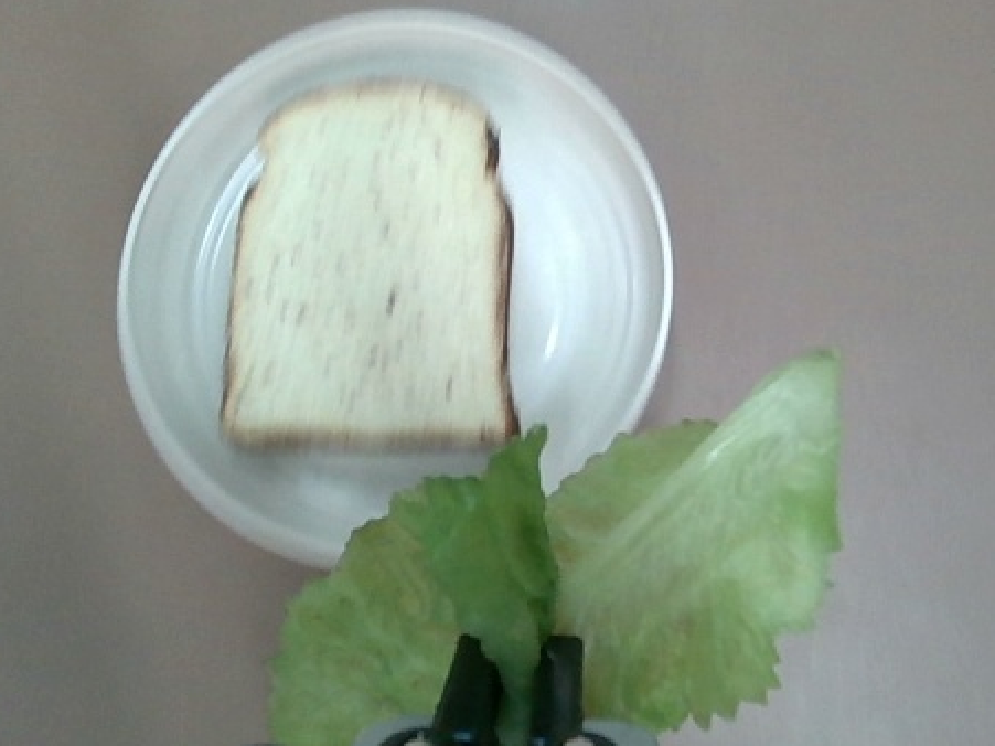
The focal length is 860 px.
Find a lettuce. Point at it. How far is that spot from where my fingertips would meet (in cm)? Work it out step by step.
Where the fingertips would meet: pixel (525, 689), depth ≈ 16.4 cm
Lettuce: pixel (680, 552), depth ≈ 16.7 cm
Ahead = object depth - fingertip depth = 16.7 - 16.4 = 0.3 cm
Right of the fingertips ≈ 3.0 cm
Down from the fingertips ≈ -2.6 cm
Distance = √(ahead² + right² + down²) = √(0.3² + 3.0² + (-2.6)²) = 4.0 cm
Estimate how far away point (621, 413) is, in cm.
29.9
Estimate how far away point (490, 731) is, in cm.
13.7
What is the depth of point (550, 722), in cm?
12.8
